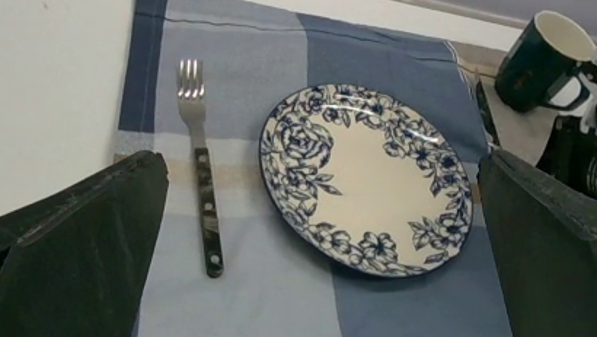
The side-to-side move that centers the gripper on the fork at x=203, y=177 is 11.3 centimetres to the left.
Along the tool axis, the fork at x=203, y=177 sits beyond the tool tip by 16.8 centimetres.
